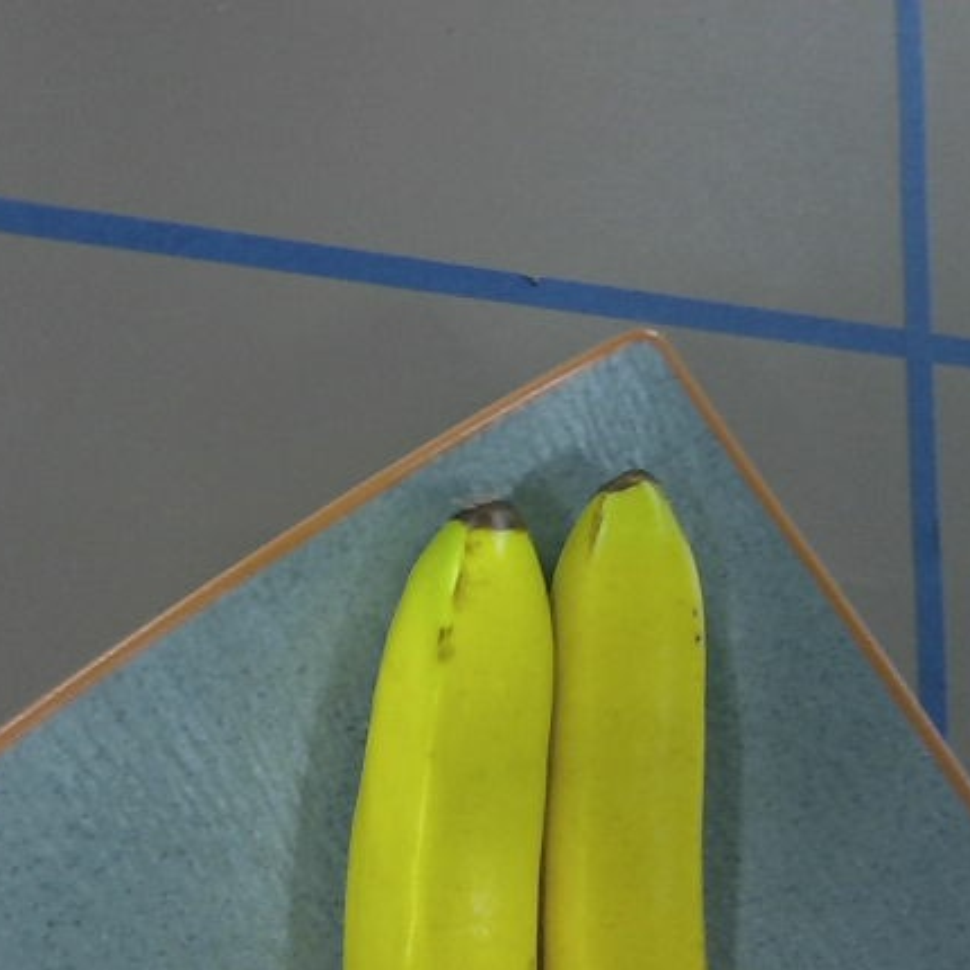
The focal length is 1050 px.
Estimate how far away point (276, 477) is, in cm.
30.2
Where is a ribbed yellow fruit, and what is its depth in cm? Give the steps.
Position in the image: (445, 858)
Edges: (360, 790), (545, 796)
Size in pixels = √((545 − 360)² + (796 − 790)²) = 185 px
True size ≈ 3.9 cm
Depth = focal length × true size / size in pixels = 1050 × 3.9 / 185 = 22.1 cm
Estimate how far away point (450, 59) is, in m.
0.337
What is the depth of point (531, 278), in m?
0.330
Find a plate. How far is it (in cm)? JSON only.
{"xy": [113, 885], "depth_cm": 22.2}
